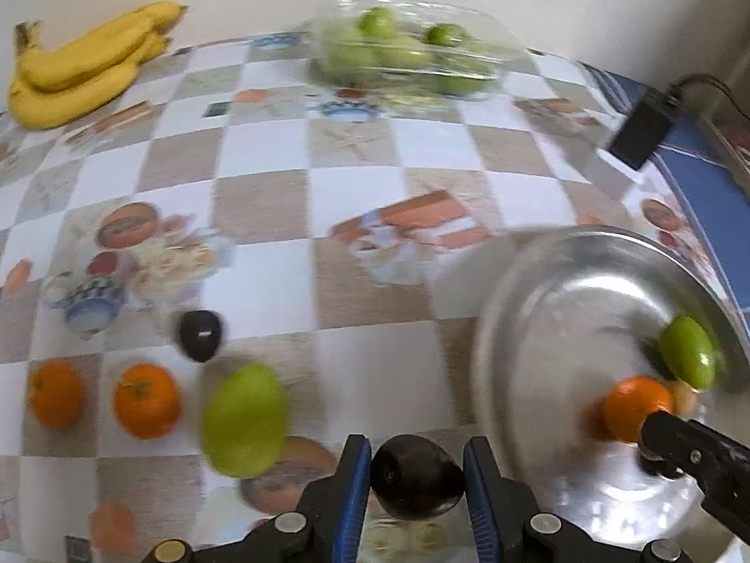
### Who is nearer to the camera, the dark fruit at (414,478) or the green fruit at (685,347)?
It looks like the dark fruit is nearer.

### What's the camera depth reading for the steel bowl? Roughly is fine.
That's 24 cm.

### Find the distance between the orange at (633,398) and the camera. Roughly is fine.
Close to 19 cm.

